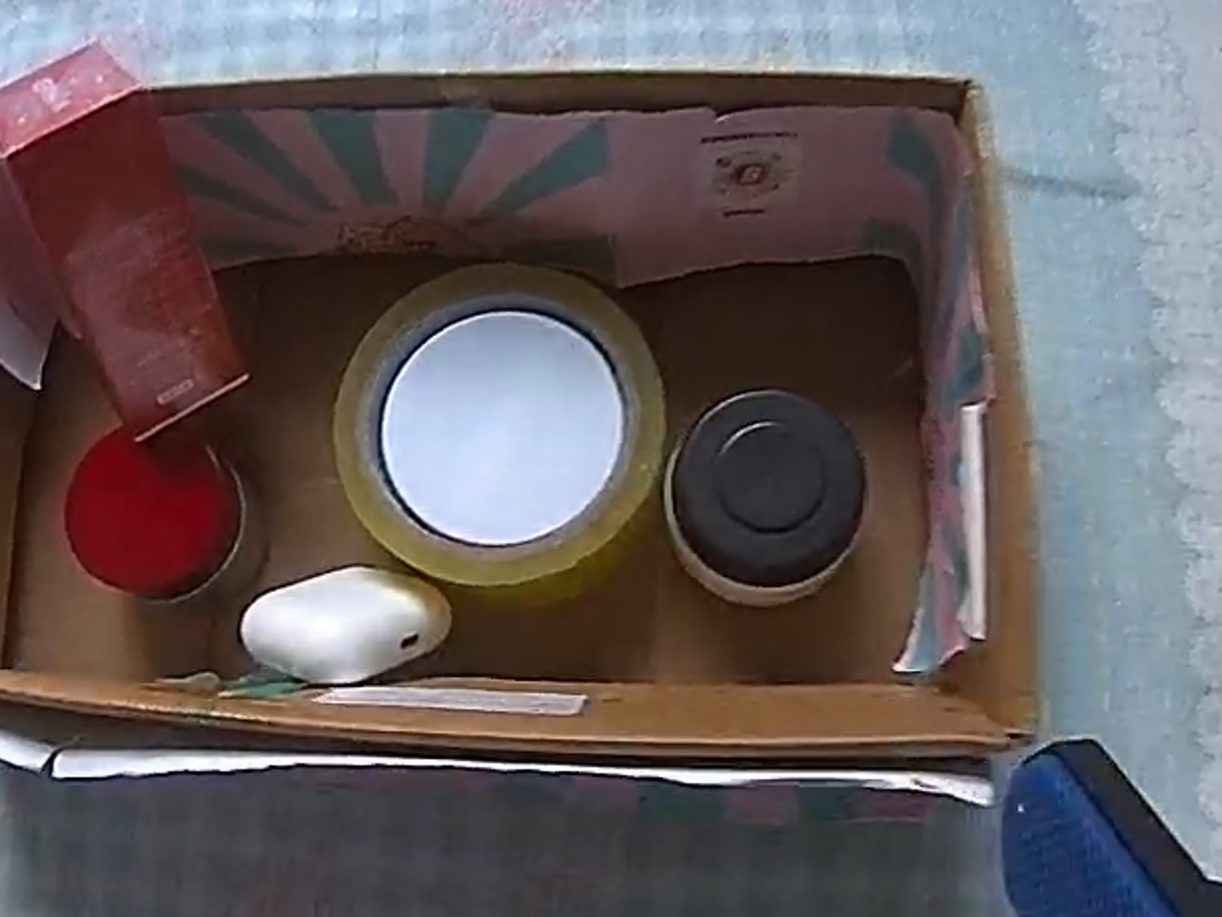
(1) To switch this shot from landscape to portrait, suppose you rotate it a quarter turn to the left, counterclockwise. Would the yellow tape roll then sit above or below the black-lidded jar seen at (761, 490)?
Solution: below
(2) Compared with panning left, does panning the camera right carry less or more chance of the white earbud case seen at (346, 620) blocking the middle of the view?
Solution: less
(3) If the image were flipped vertically, which would be further left, the red-lidded jar seen at (150, 512) or the yellow tape roll?
Solution: the red-lidded jar
(4) To grab the open cardboard box seen at (1005, 414), should the gripper move toward the left or right side of the image?
Solution: right
